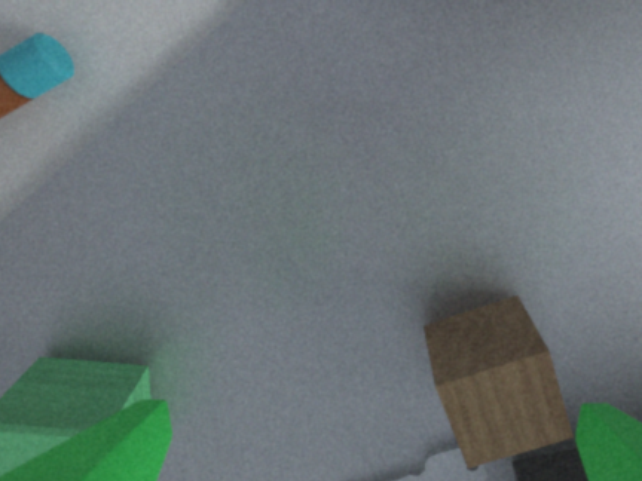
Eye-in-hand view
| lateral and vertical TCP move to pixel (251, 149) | 0.03 m to the left and 0.05 m up |
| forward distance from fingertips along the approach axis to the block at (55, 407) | 0.02 m |
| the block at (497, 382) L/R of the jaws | right |
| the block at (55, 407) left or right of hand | left |
